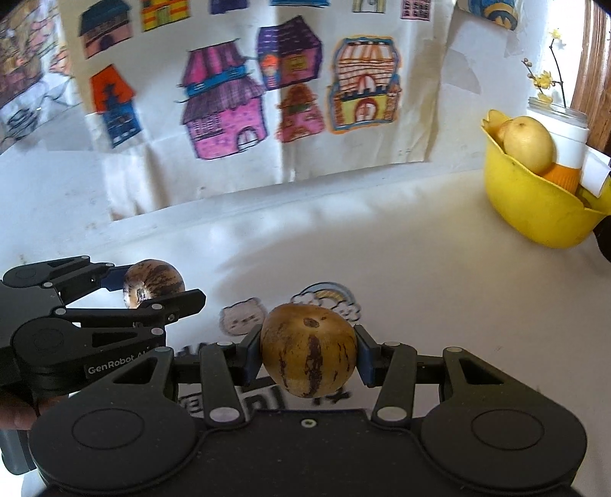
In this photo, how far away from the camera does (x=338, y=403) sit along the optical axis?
0.183 m

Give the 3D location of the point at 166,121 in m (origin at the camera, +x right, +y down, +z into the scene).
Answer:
(-0.130, -0.130, 0.215)

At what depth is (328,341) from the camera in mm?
111

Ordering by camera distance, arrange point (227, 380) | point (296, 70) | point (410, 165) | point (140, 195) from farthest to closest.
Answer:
point (410, 165) → point (140, 195) → point (296, 70) → point (227, 380)

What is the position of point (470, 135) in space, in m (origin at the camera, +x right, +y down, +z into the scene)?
(0.224, -0.177, 0.321)

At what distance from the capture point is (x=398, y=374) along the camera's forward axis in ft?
0.244

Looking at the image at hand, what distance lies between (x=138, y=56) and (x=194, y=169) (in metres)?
0.129

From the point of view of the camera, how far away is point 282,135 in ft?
0.836

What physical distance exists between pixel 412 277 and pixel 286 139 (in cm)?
17.7

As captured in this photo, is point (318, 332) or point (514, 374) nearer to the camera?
point (318, 332)

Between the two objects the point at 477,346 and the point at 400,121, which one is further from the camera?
the point at 400,121

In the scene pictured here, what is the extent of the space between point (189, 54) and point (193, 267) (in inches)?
7.90

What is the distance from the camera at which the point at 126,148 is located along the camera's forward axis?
0.218 m

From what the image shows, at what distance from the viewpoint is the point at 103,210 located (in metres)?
0.257

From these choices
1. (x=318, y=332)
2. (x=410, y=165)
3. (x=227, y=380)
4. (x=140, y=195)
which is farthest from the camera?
(x=410, y=165)

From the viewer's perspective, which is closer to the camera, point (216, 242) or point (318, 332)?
point (318, 332)

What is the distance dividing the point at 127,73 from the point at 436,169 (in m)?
0.380

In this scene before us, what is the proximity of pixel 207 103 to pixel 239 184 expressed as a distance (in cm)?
9.1

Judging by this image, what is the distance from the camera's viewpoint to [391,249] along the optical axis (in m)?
0.274

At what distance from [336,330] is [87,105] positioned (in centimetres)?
27.6

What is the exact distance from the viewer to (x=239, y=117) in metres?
0.234

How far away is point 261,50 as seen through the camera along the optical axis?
0.626 feet

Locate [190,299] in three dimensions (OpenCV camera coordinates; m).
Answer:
(-0.083, 0.025, 0.187)
